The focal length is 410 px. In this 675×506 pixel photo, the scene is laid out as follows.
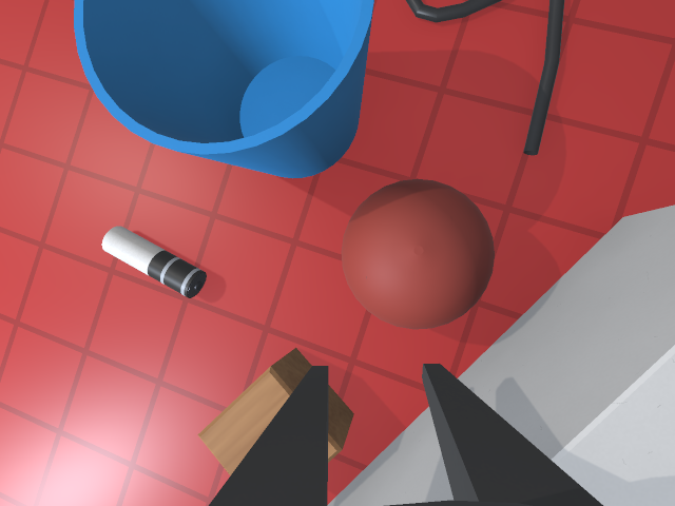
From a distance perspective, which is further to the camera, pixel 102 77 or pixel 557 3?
pixel 557 3

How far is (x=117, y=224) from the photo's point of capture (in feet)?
0.680

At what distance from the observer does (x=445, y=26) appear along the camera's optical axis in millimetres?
185

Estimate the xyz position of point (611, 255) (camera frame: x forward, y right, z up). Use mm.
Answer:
(148, 100, -1)

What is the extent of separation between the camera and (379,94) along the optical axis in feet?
0.620

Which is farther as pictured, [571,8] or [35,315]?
[35,315]

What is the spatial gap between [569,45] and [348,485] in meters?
0.217

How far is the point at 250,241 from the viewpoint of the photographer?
19.6 cm

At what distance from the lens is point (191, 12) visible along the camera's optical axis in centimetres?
15.0

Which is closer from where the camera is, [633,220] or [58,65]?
[633,220]

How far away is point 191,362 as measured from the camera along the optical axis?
198 millimetres

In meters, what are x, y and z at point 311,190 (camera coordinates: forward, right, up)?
(0.192, -0.012, 0.030)

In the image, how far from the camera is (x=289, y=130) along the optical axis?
4.13 inches

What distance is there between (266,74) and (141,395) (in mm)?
169

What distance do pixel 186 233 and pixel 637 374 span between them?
0.184m

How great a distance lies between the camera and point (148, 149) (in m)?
0.206

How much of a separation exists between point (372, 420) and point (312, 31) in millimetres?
172
